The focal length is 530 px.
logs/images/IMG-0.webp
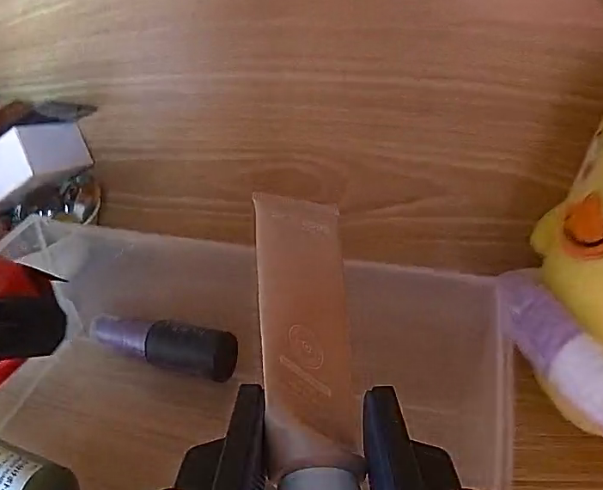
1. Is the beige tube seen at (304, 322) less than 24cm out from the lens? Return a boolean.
true
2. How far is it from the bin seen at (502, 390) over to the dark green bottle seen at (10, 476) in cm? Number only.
18.7
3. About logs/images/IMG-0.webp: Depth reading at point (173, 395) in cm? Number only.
26.5
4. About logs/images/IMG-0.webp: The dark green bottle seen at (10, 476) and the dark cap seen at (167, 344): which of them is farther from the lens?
dark cap
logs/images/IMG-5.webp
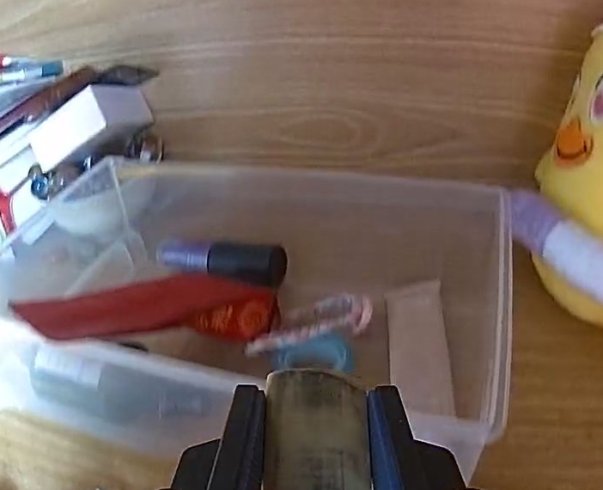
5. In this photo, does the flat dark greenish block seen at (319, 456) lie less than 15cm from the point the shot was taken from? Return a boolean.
true
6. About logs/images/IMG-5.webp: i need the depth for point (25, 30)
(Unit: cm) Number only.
40.2
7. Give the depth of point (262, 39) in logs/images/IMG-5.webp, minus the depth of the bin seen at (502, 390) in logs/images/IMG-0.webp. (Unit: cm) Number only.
19.7
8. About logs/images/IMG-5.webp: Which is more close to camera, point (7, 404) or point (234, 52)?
point (7, 404)
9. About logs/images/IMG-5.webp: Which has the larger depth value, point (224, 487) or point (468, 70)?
point (468, 70)
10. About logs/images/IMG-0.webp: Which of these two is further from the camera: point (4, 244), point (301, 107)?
point (301, 107)
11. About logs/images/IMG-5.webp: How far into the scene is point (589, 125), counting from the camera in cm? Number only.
23.3
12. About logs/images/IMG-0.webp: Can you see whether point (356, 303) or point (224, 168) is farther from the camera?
point (224, 168)
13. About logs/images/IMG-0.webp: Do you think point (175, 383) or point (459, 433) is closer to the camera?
point (459, 433)
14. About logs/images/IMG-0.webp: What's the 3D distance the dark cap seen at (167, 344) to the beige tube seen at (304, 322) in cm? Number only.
14.5
